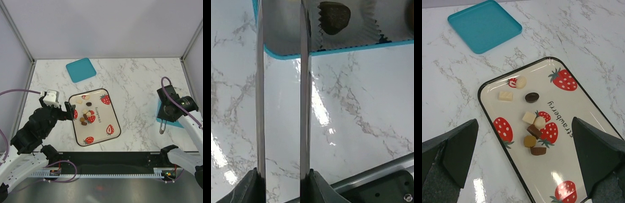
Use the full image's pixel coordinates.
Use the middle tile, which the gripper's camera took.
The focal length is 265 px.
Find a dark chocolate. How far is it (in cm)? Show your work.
Location: (334, 16)
Edge pixels: (334, 2), (334, 34)
Size in the image = 34 - 2 = 32 px
Actual size ~ 3.0 cm
Depth = focal length * actual size / size in the image = 265 * 3.0 / 32 = 24.8 cm
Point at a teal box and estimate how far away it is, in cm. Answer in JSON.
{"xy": [368, 47], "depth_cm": 23.2}
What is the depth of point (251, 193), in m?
0.106
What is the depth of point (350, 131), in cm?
31.8
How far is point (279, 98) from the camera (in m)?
0.298
